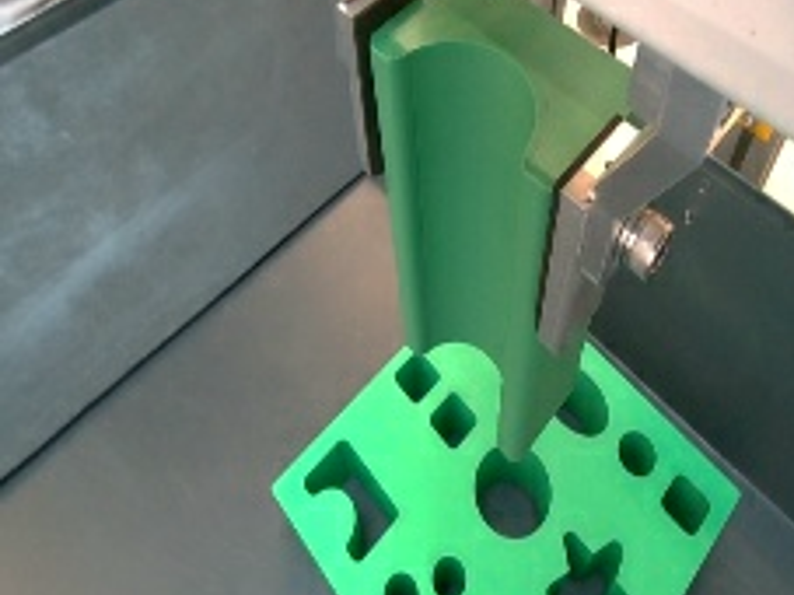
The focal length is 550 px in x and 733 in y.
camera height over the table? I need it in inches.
15.6 inches
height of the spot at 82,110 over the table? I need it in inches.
4.4 inches
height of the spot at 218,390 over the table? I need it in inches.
0.0 inches
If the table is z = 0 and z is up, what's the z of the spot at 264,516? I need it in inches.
0.0 inches
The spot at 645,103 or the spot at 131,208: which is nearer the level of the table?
The spot at 131,208
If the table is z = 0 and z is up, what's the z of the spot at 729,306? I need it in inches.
3.8 inches
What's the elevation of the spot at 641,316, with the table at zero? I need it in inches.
1.8 inches
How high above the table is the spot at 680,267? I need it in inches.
3.8 inches
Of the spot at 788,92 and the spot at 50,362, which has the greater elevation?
The spot at 788,92
